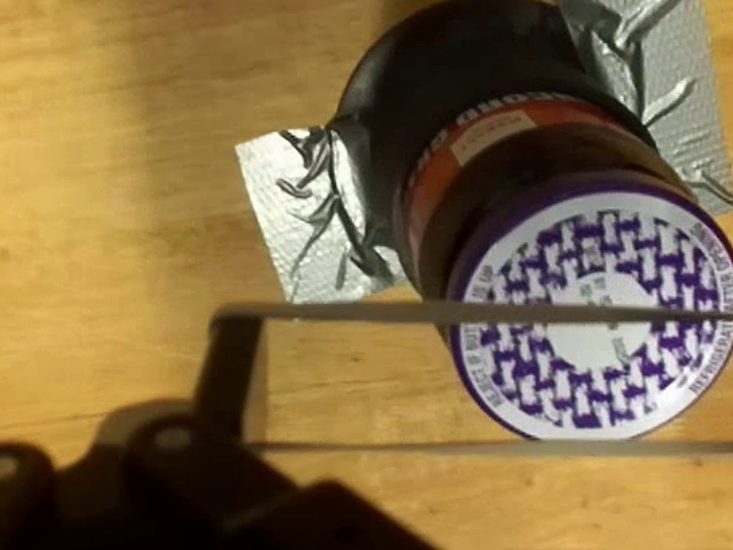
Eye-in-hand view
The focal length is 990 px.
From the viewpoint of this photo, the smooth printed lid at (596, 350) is 0.22 metres away.
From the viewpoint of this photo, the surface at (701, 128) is 0.34 metres away.
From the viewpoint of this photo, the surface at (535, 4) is 0.32 metres away.
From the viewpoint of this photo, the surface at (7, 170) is 0.33 metres away.
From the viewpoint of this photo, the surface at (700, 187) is 0.35 metres away.
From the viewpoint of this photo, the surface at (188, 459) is 0.11 metres away.
